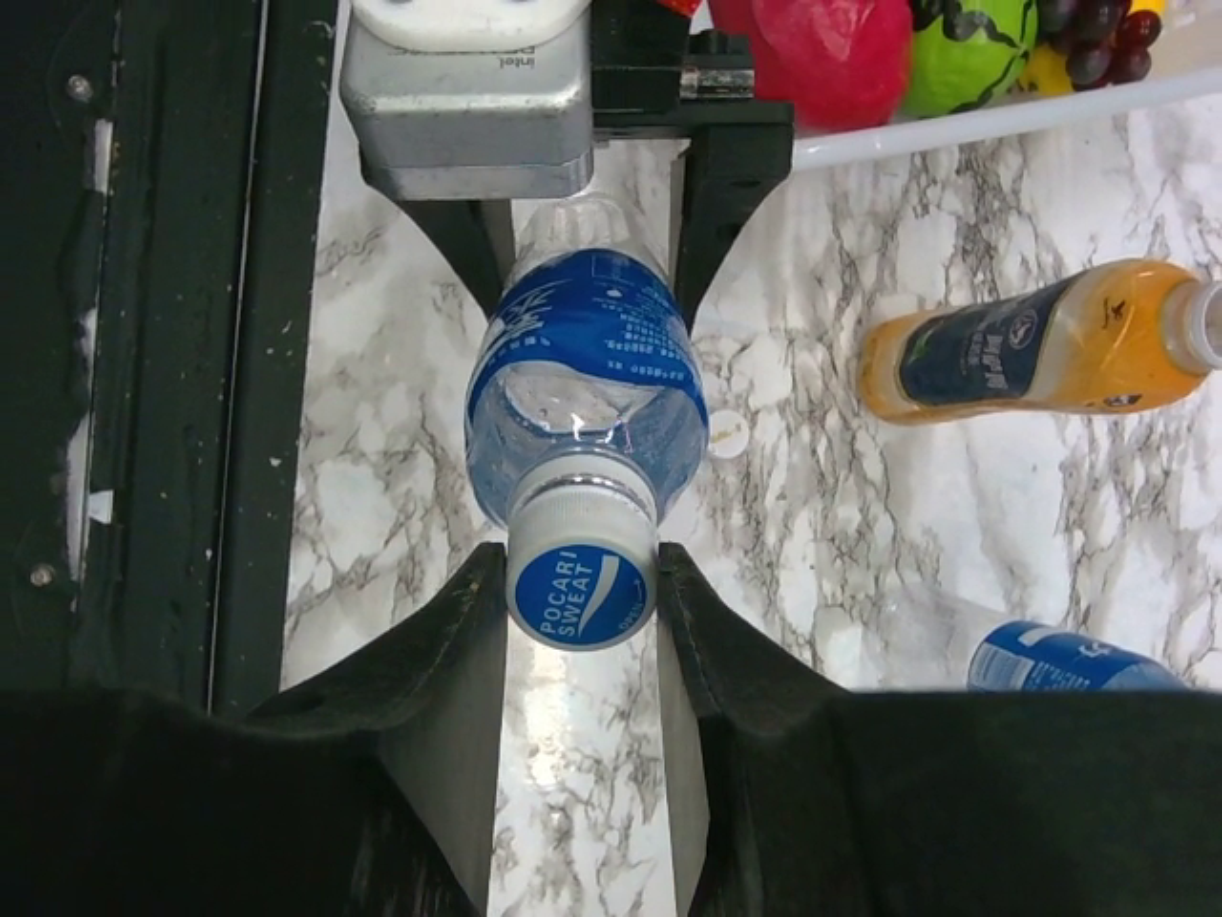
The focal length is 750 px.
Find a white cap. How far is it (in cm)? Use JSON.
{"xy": [583, 511], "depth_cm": 13.5}
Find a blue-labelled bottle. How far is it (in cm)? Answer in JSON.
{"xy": [587, 415], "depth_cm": 16.4}
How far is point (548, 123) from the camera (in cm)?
12.3
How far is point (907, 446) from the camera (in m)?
0.47
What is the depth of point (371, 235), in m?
0.40
